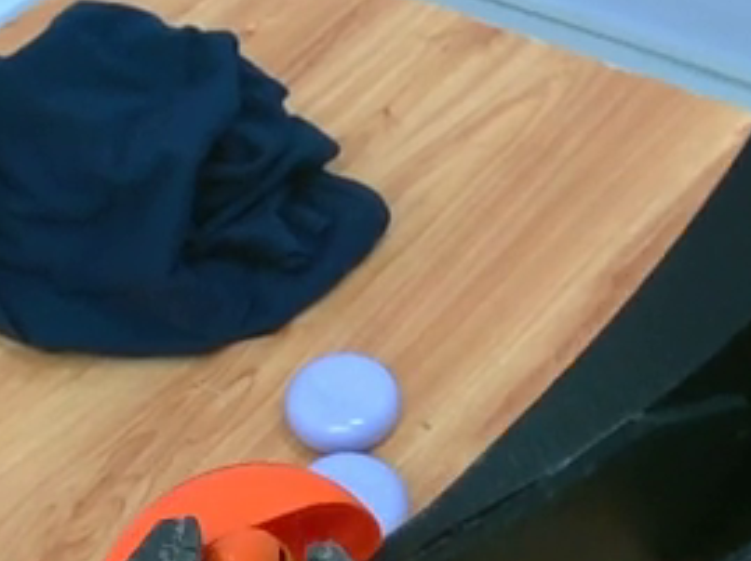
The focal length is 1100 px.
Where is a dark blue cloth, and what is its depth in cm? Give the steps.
Pixel: (124, 177)
Edges: (0, 57), (253, 336)
Size in the image = sqrt((253 - 0)^2 + (336 - 57)^2) = 377 px
Actual size: about 17.4 cm
Depth = focal length * actual size / size in the image = 1100 * 17.4 / 377 = 50.8 cm
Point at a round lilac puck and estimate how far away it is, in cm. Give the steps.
Pixel: (341, 400)
Edges: (286, 403), (397, 403)
Size in the image = 397 - 286 = 111 px
Actual size: about 4.7 cm
Depth = focal length * actual size / size in the image = 1100 * 4.7 / 111 = 46.6 cm
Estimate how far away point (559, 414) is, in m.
0.16
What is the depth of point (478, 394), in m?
0.48
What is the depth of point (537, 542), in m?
0.17
